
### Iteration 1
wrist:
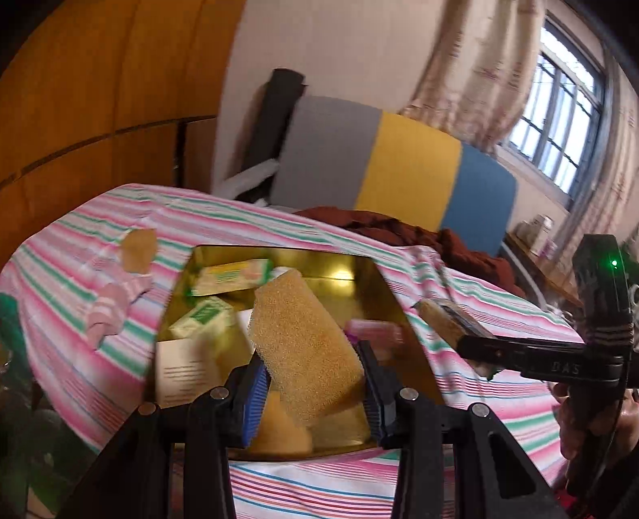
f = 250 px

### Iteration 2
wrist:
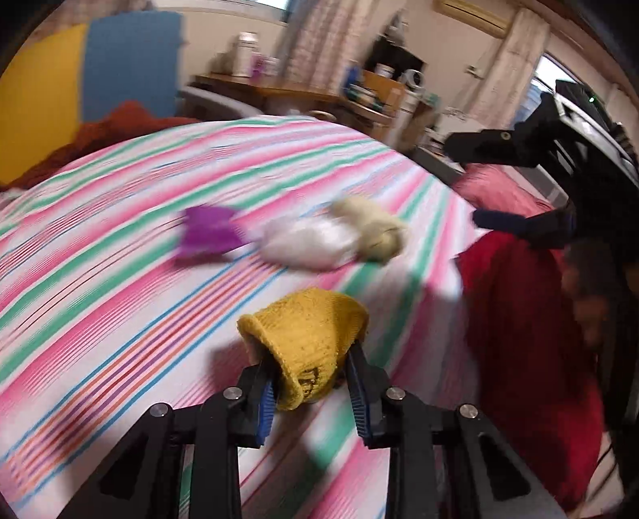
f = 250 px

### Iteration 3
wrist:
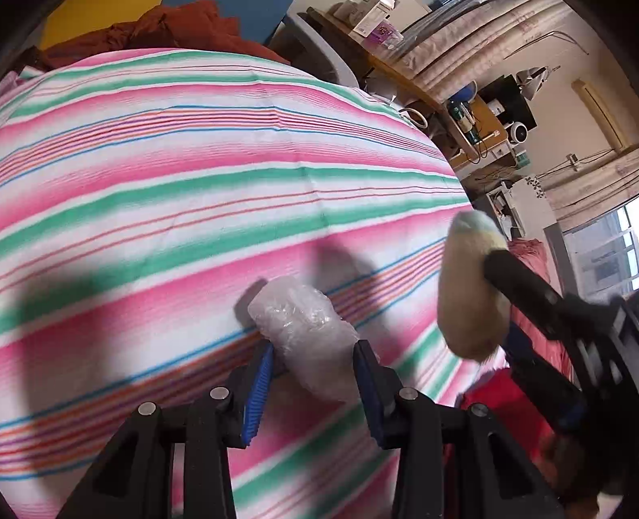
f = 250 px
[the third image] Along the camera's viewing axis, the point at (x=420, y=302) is 0.222 m out.
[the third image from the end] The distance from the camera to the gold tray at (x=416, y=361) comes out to 0.246 m.
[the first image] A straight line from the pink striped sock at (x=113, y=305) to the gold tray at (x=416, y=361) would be 0.354 m long.
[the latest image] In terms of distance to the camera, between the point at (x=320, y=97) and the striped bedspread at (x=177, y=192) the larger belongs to the point at (x=320, y=97).
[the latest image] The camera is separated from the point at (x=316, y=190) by 0.197 m.
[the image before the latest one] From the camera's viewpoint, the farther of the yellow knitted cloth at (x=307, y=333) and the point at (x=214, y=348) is the point at (x=214, y=348).
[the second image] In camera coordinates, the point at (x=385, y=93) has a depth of 1.584 m.
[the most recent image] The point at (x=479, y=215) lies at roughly 0.118 m from the camera.
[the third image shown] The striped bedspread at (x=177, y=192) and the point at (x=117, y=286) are 0.067 m apart.
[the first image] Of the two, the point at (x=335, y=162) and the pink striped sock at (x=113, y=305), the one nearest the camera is the pink striped sock at (x=113, y=305).
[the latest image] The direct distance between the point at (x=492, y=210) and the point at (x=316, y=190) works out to 2.322 m.
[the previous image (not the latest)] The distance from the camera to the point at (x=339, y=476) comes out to 0.093 m.
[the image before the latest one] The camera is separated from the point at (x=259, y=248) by 0.187 m.
